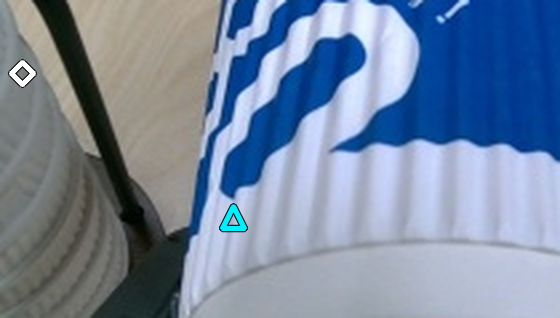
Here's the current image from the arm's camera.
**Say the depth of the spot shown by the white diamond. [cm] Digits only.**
13.8

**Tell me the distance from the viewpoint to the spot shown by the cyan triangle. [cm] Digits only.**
6.4

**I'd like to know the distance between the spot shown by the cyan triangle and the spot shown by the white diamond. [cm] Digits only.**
9.3

